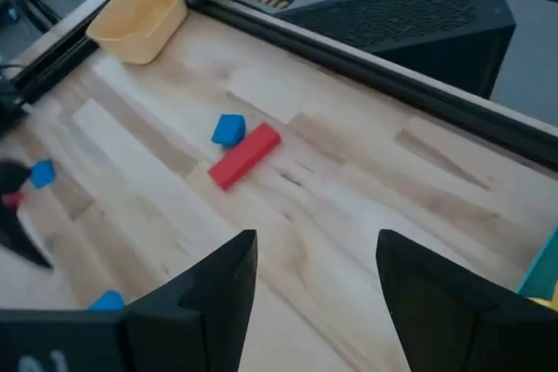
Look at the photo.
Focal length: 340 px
Question: Is the gripper pointing at the cube at (231, 125) tightly enough, meaning within 3.2 cm? Write 1 for yes and 0 for no.
Answer: 0

Question: How far is the red block at (260, 141) from my fingertips, in cm? Digits only.
Answer: 28.9

Question: how far do the fingers have to go forward to get to the cube at (231, 125)
Report lengths in cm. Digits only.
Answer: 30.5

